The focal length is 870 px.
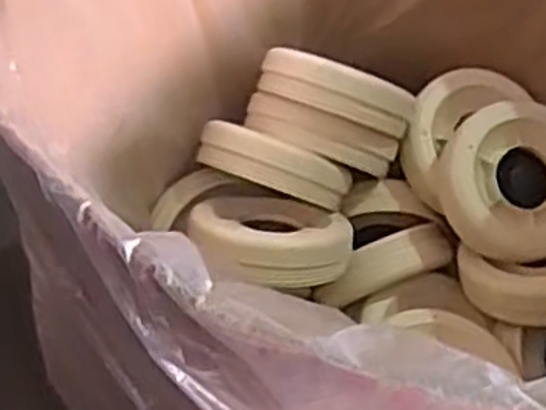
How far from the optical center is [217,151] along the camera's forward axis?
2.880 ft

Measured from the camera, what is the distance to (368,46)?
3.034ft

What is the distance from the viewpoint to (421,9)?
888mm

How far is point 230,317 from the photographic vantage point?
13.31 inches

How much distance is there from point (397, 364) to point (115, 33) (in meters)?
0.45

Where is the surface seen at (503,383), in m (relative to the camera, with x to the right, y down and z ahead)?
(0.084, 0.065, 0.315)

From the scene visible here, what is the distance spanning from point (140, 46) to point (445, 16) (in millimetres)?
322

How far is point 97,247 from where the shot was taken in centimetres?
37.0

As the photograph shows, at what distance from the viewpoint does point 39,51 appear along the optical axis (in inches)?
21.72

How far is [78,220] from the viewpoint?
0.37 meters

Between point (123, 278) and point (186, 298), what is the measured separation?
3.7cm

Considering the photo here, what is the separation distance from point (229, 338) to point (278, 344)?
2.2 centimetres

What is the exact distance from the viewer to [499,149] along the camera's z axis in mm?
867

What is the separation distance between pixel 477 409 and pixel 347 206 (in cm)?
61.0

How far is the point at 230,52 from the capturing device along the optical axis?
0.91 meters

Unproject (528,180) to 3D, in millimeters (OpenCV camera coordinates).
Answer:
(252, -24, 863)

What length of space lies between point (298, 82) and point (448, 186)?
18.6cm

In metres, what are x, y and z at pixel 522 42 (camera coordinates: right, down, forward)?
(0.253, -0.165, 0.895)
